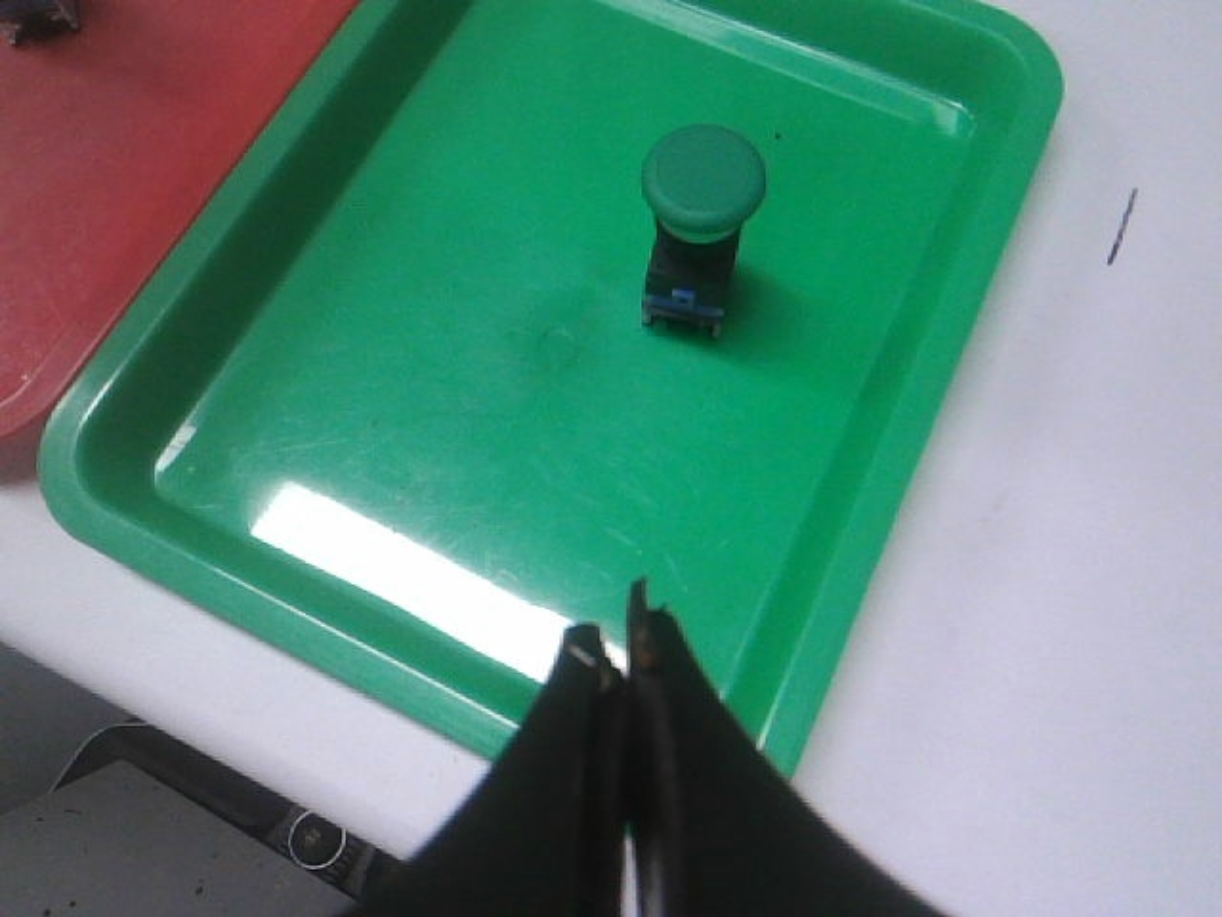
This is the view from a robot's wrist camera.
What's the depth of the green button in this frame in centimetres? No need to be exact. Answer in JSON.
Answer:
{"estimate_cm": 29}
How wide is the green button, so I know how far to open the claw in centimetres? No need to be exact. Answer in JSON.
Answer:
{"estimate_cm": 4}
